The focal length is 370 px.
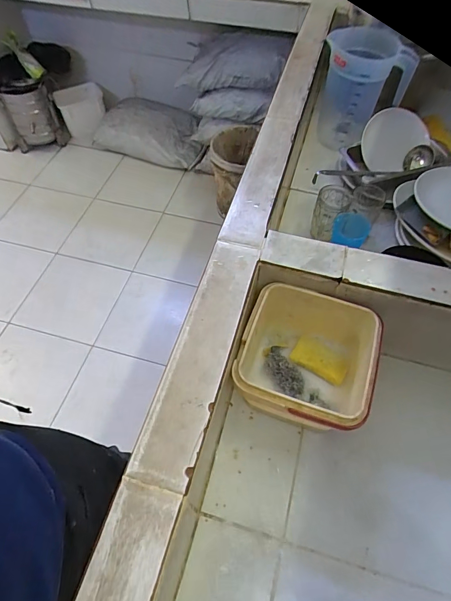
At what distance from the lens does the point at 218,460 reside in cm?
65.8

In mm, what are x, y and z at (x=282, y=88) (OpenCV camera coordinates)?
(150, -560, 979)

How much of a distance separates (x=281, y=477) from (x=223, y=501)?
10.8 cm

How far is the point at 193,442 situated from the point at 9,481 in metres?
0.22

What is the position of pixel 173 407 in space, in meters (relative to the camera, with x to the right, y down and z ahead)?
(-0.069, 0.143, 0.496)

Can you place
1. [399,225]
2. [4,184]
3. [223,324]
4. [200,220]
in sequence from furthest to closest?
[4,184] → [200,220] → [399,225] → [223,324]

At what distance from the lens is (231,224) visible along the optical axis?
2.256 ft

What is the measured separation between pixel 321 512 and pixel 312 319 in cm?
33.0

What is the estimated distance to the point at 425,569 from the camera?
1.880 feet

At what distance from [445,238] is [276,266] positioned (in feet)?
1.67

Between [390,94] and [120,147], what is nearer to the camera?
[390,94]

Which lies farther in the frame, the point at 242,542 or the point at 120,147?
the point at 120,147

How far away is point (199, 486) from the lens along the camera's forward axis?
630 millimetres

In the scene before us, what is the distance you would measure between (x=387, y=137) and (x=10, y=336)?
1.62m

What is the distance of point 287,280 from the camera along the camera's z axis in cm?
65.0

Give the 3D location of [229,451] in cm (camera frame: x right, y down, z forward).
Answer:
(0.7, 27.2, 66.6)

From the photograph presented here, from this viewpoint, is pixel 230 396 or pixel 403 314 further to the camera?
pixel 230 396

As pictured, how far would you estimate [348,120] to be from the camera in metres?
1.05

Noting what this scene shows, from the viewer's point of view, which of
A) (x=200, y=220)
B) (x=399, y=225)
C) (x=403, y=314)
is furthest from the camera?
(x=200, y=220)

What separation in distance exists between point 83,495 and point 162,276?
143.4 cm

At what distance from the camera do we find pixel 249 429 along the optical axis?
689 millimetres

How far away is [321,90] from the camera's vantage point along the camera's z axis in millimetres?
1088

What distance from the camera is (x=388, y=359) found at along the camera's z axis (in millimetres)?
759
